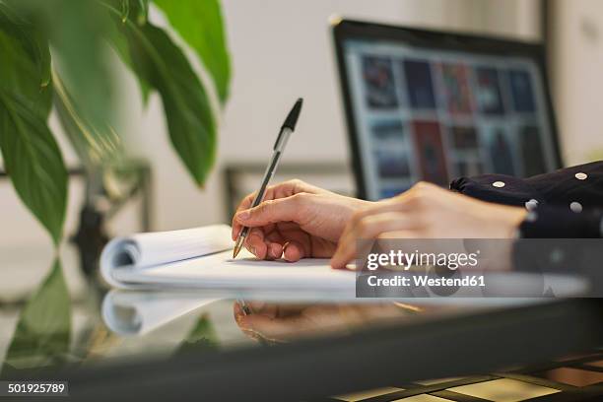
**Need the pen at <272, 165>'s length.
[a] 7.1 cm [b] 14.6 cm [c] 3.5 cm**
b

**Say which is nearer to the lens: the laptop at <442, 106> or the notepad at <209, 264>.
[a] the laptop [b] the notepad**
b

**Please estimate how far the laptop at <442, 106> lies from the pen at <272, 165>.
[a] 67.6 cm [b] 137.9 cm**
a

